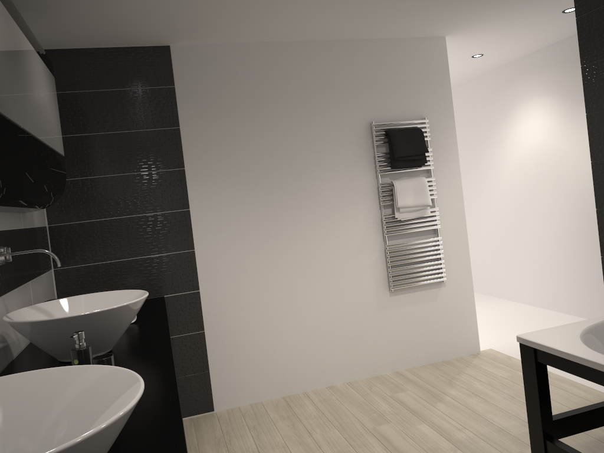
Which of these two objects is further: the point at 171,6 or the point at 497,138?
the point at 497,138

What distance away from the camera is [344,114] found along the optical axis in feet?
12.7

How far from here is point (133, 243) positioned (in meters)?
3.46

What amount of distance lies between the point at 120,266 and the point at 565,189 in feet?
12.9

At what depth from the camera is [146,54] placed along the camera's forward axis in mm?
3498

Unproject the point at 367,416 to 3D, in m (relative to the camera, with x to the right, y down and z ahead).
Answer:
(0.41, 1.28, 3.24)

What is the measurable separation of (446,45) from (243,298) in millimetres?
2515

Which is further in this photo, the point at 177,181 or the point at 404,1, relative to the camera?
the point at 177,181

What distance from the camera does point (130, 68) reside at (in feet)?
11.4

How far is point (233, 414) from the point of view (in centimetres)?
352

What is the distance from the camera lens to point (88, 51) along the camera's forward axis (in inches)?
134

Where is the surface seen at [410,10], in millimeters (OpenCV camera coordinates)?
(708, -1301, 3418)

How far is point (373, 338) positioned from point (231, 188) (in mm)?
1544

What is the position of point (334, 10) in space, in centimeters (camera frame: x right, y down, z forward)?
(20, -124, 326)

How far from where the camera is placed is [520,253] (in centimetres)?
554

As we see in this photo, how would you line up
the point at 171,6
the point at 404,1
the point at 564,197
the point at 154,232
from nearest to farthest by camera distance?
the point at 171,6, the point at 404,1, the point at 154,232, the point at 564,197

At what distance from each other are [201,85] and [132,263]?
129 cm

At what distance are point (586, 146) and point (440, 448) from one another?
3.09 metres

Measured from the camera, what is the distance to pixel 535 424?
7.46ft

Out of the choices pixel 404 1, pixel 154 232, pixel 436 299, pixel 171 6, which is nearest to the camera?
pixel 171 6

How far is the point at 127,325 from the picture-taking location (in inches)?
85.4

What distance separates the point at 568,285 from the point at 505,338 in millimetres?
970

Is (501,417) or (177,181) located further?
(177,181)
